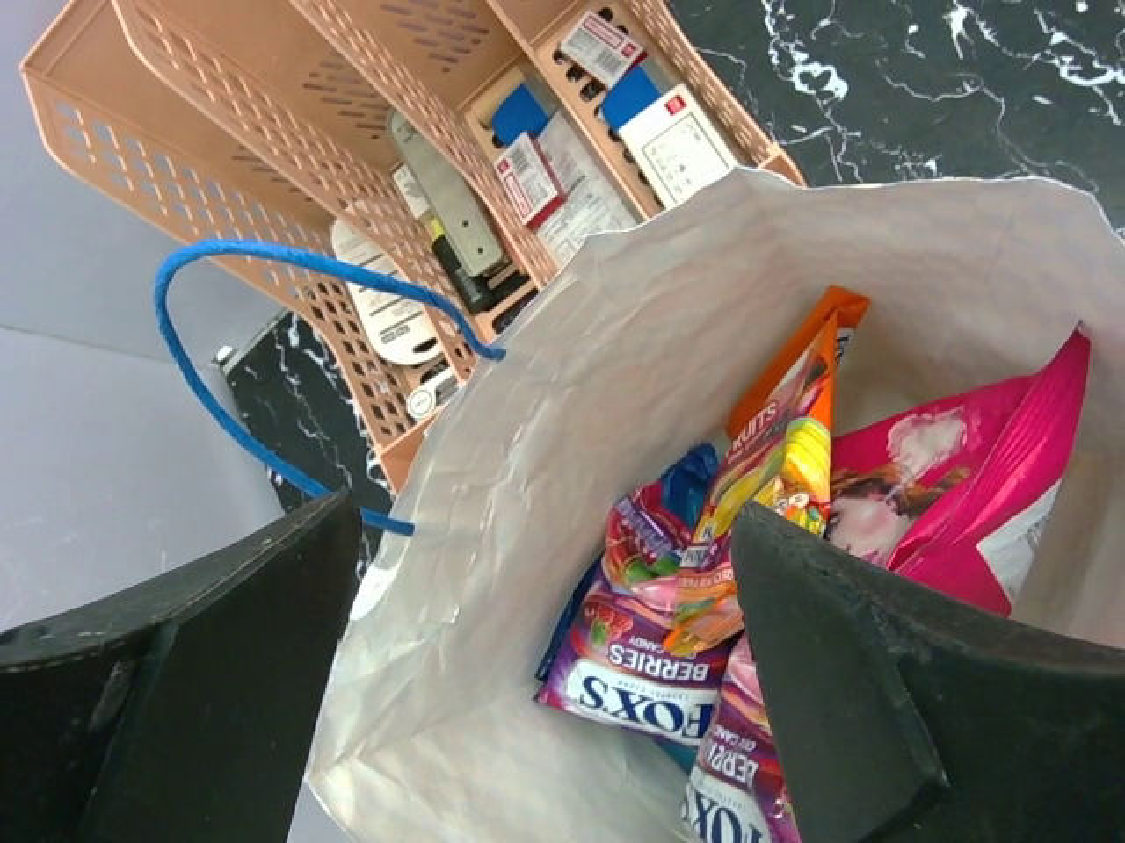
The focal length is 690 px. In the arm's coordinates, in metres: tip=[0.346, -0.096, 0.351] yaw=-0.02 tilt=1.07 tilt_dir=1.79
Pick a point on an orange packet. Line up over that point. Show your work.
Orange packet: pixel (776, 466)
Going straight down, the gripper lands at: (716, 524)
Offset right in the image ~ 0.033 m
Offset up in the image ~ 0.024 m
Image right, in the arm's axes = (cos(yaw), sin(yaw)) = (cos(-0.02), sin(-0.02)) = (1.000, -0.020)
Image up, in the arm's axes = (-sin(yaw), cos(yaw)) = (0.020, 1.000)
Move = offset right * image right + offset up * image up = 0.033 * (1.000, -0.020) + 0.024 * (0.020, 1.000) = (0.033, 0.023) m
New position = tip + move = (0.346, -0.096) + (0.033, 0.023) = (0.379, -0.073) m
Distance to move = sqrt(0.033**2 + 0.023**2) = 0.040 m
Already lined up (within 0.02 m)? 0.040 >= 0.02, so no
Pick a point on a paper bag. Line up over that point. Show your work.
Paper bag: pixel (630, 360)
Going straight down, the gripper lands at: (716, 524)
Offset right in the image ~ -0.029 m
Offset up in the image ~ 0.073 m
Image right, in the arm's axes = (cos(yaw), sin(yaw)) = (cos(-0.02), sin(-0.02)) = (1.000, -0.020)
Image up, in the arm's axes = (-sin(yaw), cos(yaw)) = (0.020, 1.000)
Move = offset right * image right + offset up * image up = -0.029 * (1.000, -0.020) + 0.073 * (0.020, 1.000) = (-0.028, 0.074) m
New position = tip + move = (0.346, -0.096) + (-0.028, 0.074) = (0.318, -0.022) m
Distance to move = sqrt((-0.028)**2 + 0.074**2) = 0.079 m
Already lined up (within 0.02 m)? 0.079 >= 0.02, so no
